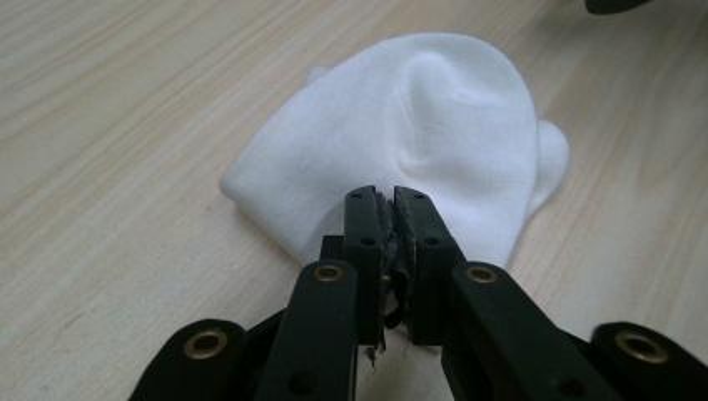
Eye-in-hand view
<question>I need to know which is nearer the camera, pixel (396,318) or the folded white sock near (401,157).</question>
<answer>The nearer one is pixel (396,318).</answer>
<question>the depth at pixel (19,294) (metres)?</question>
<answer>Around 0.104 m.</answer>
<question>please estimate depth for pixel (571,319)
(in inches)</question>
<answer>Its depth is about 4.3 in.</answer>
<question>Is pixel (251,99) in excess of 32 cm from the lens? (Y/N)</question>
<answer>N</answer>
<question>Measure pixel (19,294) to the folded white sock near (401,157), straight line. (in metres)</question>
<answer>The distance is about 0.117 m.</answer>
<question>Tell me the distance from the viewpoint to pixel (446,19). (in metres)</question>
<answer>The camera is 0.164 m from pixel (446,19).</answer>
